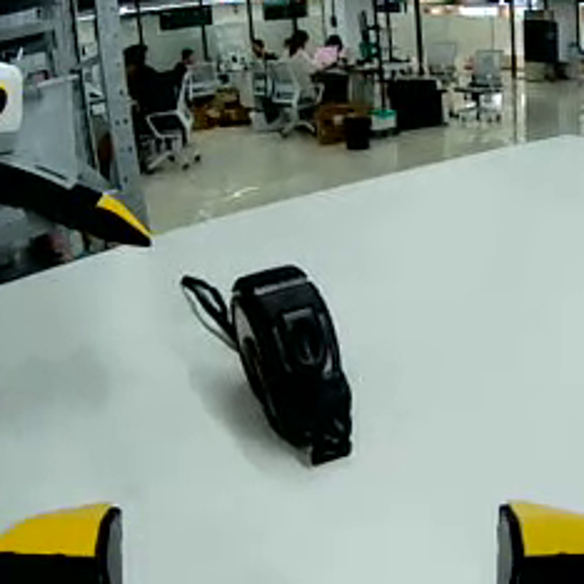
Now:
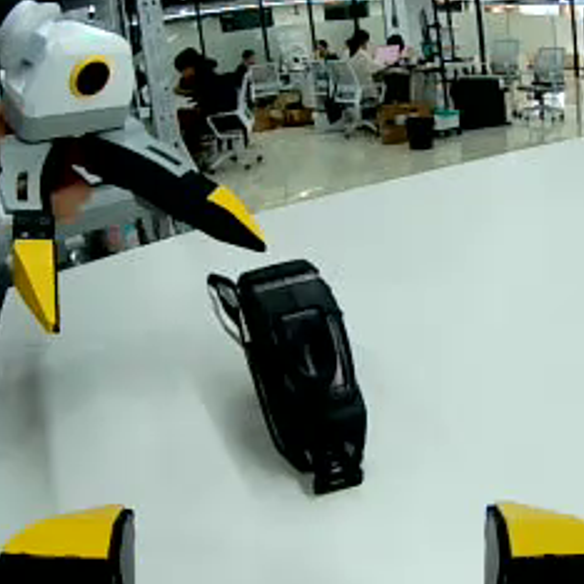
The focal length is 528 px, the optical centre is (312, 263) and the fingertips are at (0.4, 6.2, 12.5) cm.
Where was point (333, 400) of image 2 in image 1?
[324, 384]
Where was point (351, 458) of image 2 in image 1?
[341, 432]
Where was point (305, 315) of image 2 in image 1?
[302, 313]
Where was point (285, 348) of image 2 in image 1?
[286, 340]
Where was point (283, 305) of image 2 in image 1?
[282, 305]
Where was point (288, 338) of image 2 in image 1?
[288, 332]
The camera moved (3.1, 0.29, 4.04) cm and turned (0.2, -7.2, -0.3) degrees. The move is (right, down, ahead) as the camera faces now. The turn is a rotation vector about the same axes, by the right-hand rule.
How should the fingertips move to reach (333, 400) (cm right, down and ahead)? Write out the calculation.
Same point in image 1: (324, 384)
Lens distortion: small
Corrected for the turn = (324, 384) rotated by (-0.2, 7.2, 0.3) degrees = (390, 387)
Shift in x = 390 - 333 = 57 px
Pixels from centre = 390 - 312 = 78 px
Depth = (focal length * move right - pixels from centre * move ahead) / shift = (528 * 3.1 - 78 * 4.04) / 57 = (1636.8 - 315.12) / 57 = 1321.68 / 57 = 23.2 cm
Right of the camera ~ 0.9 cm
Down from the camera ~ 6.2 cm
Offset = (right, down, depth) - fingertips = (0.9, 6.2, 23.2) - (0.4, 6.2, 12.5) = (0.5, 0.0, 10.7) cm
Between the fingers? no
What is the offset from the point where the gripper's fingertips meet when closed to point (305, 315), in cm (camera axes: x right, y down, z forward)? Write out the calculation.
Same point in image 1: (302, 313)
Lens distortion: small
Corrected for the turn = (302, 313) rotated by (-0.2, 7.2, 0.3) degrees = (368, 315)
Shift in x = 368 - 305 = 63 px
Pixels from centre = 368 - 312 = 56 px
Depth = (focal length * move right - pixels from centre * move ahead) / shift = (528 * 3.1 - 56 * 4.04) / 63 = (1636.8 - 226.24) / 63 = 1410.56 / 63 = 22.4 cm
Right of the camera = (x - centre x) * depth / focal length = (305 - 312) * 22.4 / 528 = -0.3 cm
Down from the camera = (y - centre y) * depth / focal length = (315 - 263) * 22.4 / 528 = 2.2 cm
Offset = (right, down, depth) - fingertips = (-0.3, 2.2, 22.4) - (0.4, 6.2, 12.5) = (-0.7, -4.0, 9.9) cm
Between the fingers? no
